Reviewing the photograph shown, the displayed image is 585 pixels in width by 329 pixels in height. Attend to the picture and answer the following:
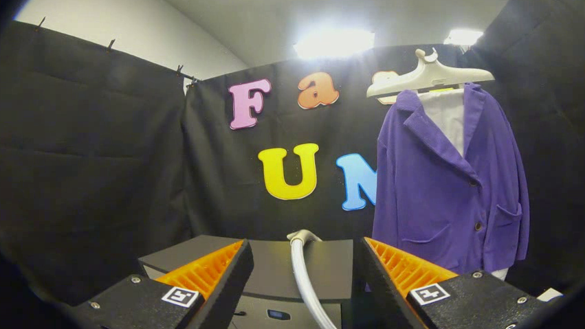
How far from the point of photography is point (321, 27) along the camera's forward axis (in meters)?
2.31

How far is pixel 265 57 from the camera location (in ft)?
9.94

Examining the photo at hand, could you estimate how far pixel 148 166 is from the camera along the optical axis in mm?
992

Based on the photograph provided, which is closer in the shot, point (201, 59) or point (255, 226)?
point (255, 226)

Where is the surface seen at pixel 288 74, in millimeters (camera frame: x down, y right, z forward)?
(-590, -29, 1198)

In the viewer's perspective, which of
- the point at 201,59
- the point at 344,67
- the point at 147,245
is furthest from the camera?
the point at 201,59

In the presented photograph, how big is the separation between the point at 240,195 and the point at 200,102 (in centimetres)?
67.5

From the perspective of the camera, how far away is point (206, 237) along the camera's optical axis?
0.72 metres

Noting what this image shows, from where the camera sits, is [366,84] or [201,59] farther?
[201,59]

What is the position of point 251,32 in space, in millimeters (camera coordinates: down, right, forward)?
(-1880, -539, 2341)

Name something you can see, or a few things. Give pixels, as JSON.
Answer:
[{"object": "pale plastic hanger", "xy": [429, 78]}]

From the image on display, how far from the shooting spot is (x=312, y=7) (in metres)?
1.91

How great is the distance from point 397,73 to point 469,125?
2.598 ft

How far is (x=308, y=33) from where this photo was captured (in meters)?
2.45

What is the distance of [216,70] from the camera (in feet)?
7.74

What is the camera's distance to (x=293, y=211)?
1.10 meters

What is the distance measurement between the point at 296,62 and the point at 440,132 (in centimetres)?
103.3

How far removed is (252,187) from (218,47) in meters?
2.35
